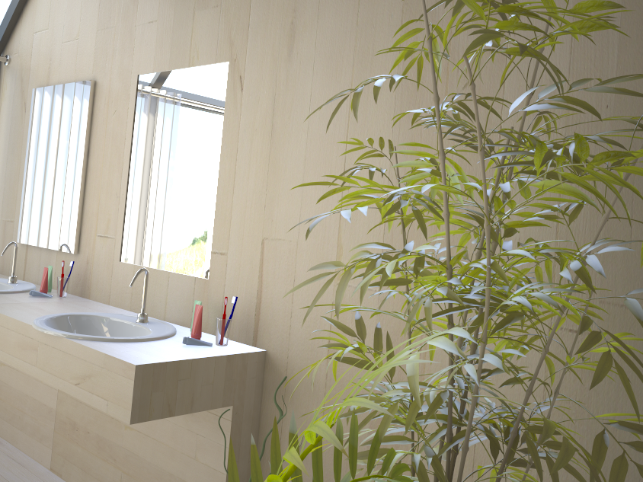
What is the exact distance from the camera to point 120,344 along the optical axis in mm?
2293

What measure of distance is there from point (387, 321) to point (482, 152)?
3.48 feet

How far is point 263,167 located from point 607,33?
1255 millimetres

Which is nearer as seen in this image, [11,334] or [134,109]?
[11,334]

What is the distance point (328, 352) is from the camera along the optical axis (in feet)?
7.28

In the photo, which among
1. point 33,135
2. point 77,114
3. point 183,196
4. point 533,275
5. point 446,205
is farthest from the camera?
point 33,135

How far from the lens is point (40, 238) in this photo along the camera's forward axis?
3575 mm

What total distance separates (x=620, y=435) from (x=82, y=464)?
2248 mm

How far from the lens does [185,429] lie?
2.49m

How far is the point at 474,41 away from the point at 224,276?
182cm

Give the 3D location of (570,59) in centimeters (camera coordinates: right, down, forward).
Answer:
(64, -47, 171)

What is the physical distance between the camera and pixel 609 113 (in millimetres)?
1639

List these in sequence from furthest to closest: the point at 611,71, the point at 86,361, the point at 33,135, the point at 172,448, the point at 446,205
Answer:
1. the point at 33,135
2. the point at 172,448
3. the point at 86,361
4. the point at 611,71
5. the point at 446,205

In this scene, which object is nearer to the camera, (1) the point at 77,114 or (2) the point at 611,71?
(2) the point at 611,71

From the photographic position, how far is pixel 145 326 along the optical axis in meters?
2.61

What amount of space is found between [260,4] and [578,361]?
5.57ft

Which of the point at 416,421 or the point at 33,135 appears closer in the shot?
the point at 416,421

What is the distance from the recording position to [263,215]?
8.06 ft

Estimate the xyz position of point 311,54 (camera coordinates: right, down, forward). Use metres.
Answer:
(-0.04, -0.65, 2.33)

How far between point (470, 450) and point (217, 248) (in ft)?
4.03

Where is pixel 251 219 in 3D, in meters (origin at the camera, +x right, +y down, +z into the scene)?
(-0.26, -0.08, 2.50)

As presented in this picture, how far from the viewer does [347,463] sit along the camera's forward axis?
2150mm

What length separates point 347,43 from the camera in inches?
87.2
